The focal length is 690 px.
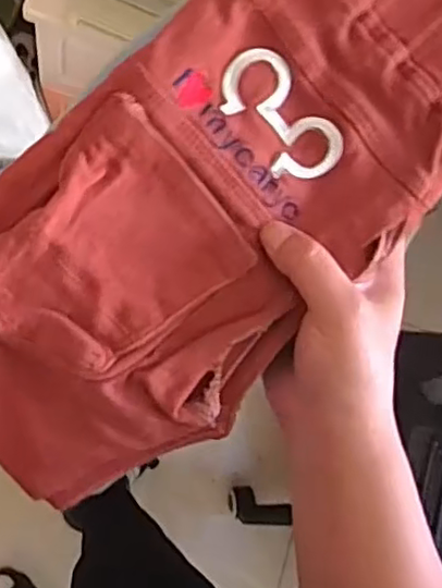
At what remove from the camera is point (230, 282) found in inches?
12.38

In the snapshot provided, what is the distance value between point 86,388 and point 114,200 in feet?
0.285

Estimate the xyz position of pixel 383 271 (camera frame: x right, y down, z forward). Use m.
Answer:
(0.074, -0.011, 0.333)

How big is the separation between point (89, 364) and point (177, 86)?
0.125m

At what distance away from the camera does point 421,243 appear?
1.901 meters

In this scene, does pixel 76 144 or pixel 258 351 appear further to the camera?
pixel 258 351

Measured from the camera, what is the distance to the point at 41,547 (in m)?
1.286

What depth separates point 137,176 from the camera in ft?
0.946

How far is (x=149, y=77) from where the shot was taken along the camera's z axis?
27.6cm

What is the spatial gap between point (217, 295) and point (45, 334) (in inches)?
3.12

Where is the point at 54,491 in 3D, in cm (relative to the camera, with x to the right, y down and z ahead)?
(-8.0, 9.5, 32.6)

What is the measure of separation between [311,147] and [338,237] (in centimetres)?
4.3

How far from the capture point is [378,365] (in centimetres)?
31.8

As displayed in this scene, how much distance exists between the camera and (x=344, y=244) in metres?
0.319

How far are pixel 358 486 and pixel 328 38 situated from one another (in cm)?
19.4

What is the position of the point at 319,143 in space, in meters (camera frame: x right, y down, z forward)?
(0.042, -0.066, 0.306)

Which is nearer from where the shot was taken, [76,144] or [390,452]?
[76,144]

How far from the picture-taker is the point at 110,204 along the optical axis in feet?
0.947

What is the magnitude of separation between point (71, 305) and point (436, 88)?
0.590 feet

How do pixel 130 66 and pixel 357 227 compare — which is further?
pixel 357 227

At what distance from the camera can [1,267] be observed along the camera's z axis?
0.931 ft
